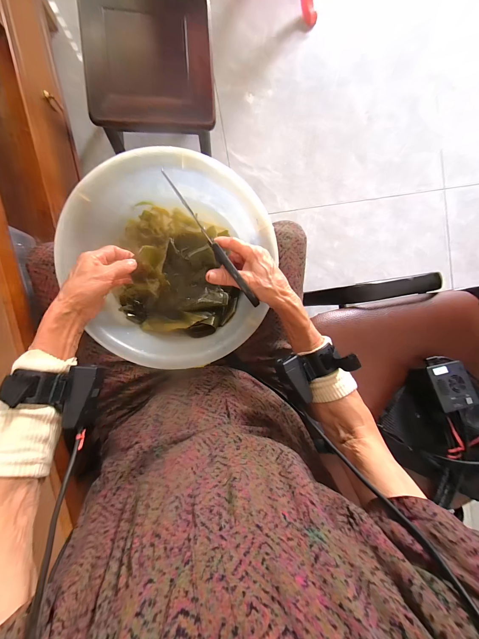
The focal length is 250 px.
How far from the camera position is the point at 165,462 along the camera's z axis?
0.280 m

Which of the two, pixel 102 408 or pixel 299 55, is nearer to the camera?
pixel 102 408

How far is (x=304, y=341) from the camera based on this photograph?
34.2 centimetres

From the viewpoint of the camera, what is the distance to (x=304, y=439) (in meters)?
0.401

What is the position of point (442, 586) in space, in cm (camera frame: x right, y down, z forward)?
(14.1, 18.6, 17.1)

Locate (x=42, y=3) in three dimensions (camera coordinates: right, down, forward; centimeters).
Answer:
(-52.1, -83.8, 65.0)

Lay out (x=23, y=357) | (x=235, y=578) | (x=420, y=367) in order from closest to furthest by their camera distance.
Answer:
(x=235, y=578) < (x=23, y=357) < (x=420, y=367)

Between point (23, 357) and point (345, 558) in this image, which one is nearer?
point (345, 558)

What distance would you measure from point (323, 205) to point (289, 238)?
58.8cm

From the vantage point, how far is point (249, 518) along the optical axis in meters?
0.216

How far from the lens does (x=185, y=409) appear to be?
0.355 metres

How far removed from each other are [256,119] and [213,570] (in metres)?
1.081

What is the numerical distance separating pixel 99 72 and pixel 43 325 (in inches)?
23.02

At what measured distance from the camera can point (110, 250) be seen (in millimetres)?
357

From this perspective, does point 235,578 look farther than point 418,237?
No

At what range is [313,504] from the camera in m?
0.228

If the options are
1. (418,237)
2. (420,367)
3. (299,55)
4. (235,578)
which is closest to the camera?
(235,578)

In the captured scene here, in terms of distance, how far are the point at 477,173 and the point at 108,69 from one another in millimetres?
1415

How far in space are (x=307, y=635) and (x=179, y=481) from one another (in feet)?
0.482

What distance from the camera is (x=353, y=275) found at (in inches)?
36.32

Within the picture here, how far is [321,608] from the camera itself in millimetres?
158

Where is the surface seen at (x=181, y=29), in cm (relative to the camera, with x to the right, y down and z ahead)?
(-12.7, -64.0, 54.1)

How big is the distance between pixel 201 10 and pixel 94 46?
245 mm
